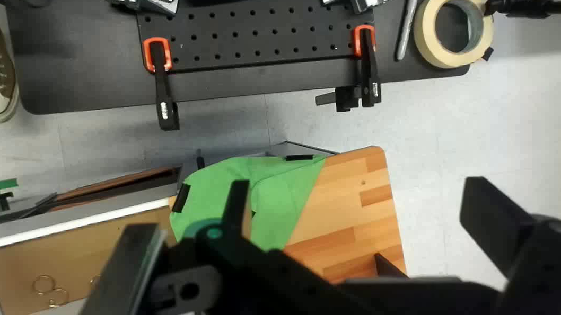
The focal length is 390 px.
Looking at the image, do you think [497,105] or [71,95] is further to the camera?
[497,105]

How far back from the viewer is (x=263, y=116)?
4.081 feet

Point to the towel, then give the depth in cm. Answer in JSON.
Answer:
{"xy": [283, 197], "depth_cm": 65.0}

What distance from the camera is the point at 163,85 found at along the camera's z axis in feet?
1.593

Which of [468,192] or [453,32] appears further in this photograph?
[453,32]

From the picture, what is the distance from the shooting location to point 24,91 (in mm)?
480

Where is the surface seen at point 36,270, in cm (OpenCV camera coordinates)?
(-43.6, 20.2, 71.9)

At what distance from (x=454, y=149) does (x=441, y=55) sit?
0.925m

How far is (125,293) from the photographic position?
0.090 m

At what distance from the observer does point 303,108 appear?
126.2 centimetres

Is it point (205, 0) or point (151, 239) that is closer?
point (151, 239)

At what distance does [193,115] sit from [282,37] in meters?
0.750

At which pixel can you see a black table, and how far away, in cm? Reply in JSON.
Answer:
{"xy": [87, 71], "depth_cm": 48.8}

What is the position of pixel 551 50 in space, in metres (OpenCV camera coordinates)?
(1.012, -0.402, 1.405)

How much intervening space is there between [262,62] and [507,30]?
123.9cm

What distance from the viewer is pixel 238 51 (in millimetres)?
503

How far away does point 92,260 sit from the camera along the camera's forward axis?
72.7 cm

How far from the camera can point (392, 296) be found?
0.296ft

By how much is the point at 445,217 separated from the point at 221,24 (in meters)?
1.182
